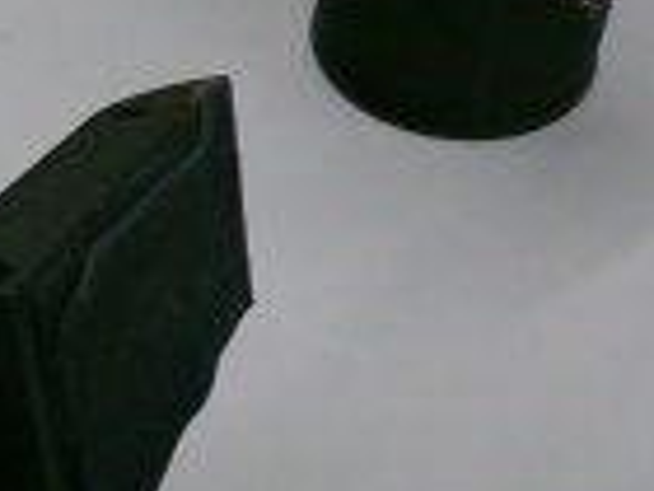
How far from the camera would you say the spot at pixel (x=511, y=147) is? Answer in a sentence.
The depth of the spot at pixel (x=511, y=147) is 26.9 cm.
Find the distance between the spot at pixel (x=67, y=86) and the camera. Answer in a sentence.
The image puts the spot at pixel (x=67, y=86) at a depth of 27.9 cm.
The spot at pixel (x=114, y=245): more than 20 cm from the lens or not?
No.
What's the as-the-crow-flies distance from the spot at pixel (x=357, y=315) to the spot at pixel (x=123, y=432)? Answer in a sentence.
The distance from the spot at pixel (x=357, y=315) to the spot at pixel (x=123, y=432) is 14.9 cm.
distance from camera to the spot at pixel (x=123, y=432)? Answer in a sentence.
The range from the camera to the spot at pixel (x=123, y=432) is 8.7 cm.
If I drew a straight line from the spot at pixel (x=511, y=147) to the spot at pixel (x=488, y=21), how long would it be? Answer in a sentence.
Taking depth into account, the spot at pixel (x=511, y=147) and the spot at pixel (x=488, y=21) are 4.1 cm apart.
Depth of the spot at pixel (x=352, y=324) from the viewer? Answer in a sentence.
Relative to the camera, the spot at pixel (x=352, y=324) sits at a depth of 23.3 cm.
